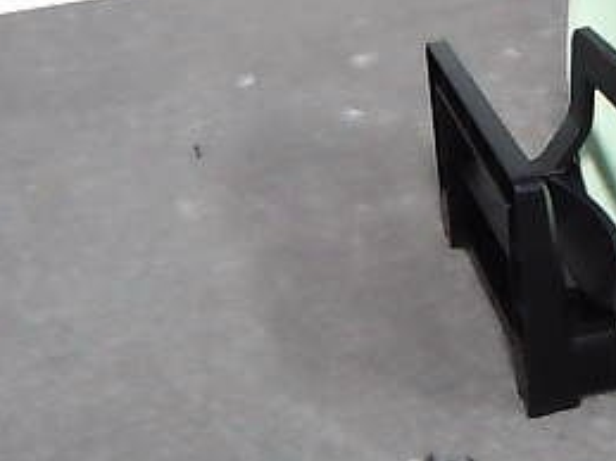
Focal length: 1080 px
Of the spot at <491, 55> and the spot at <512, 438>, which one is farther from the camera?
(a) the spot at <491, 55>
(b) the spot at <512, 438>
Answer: a
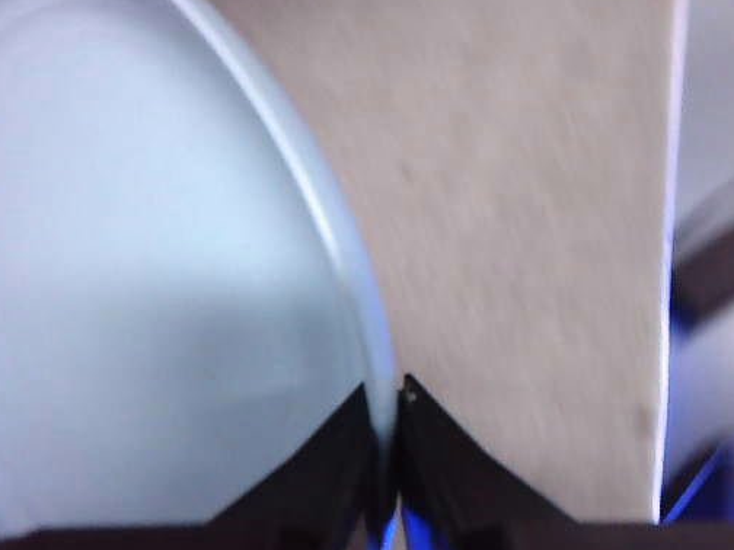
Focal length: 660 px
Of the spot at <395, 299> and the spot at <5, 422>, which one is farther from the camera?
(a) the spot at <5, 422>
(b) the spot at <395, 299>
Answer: b
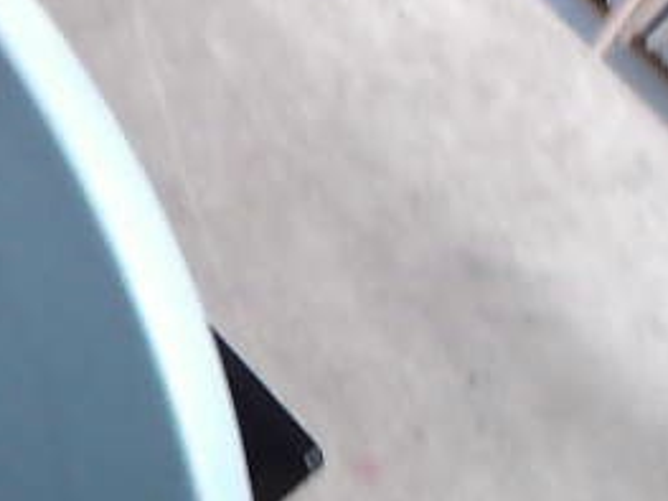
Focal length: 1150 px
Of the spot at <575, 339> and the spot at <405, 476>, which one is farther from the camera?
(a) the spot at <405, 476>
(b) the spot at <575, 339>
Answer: b
